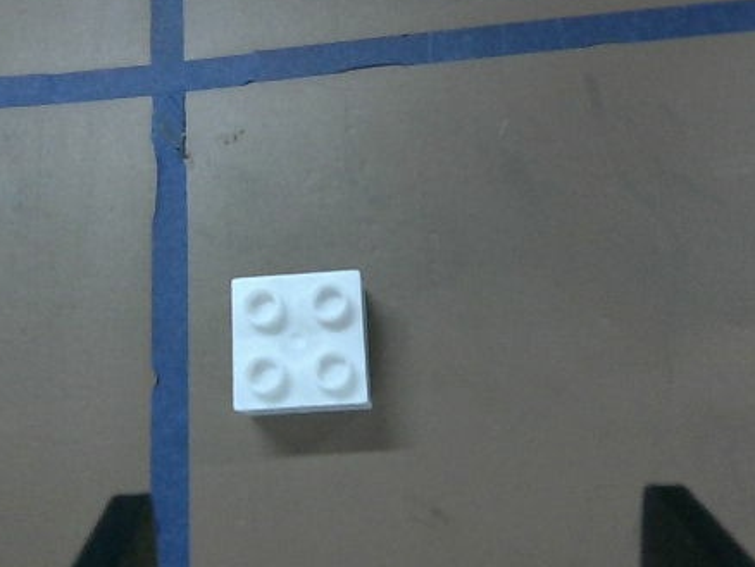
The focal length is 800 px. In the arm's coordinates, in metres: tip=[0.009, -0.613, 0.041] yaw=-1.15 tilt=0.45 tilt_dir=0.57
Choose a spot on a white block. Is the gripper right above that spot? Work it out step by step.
White block: at (299, 324)
Where the gripper would land: (395, 508)
Offset right in the image: about -0.021 m
Offset up in the image: about 0.042 m
Image right, in the arm's axes = (cos(yaw), sin(yaw)) = (cos(-1.15), sin(-1.15)) = (0.408, -0.913)
Image up, in the arm's axes = (-sin(yaw), cos(yaw)) = (0.913, 0.408)
Move = offset right * image right + offset up * image up = -0.021 * (0.408, -0.913) + 0.042 * (0.913, 0.408) = (0.030, 0.036) m
New position = tip + move = (0.009, -0.613) + (0.030, 0.036) = (0.039, -0.577) m
Length of the move = sqrt(0.030^2 + 0.036^2) = 0.047 m
Lined up (within 0.02 m)? 0.047 >= 0.02, so no
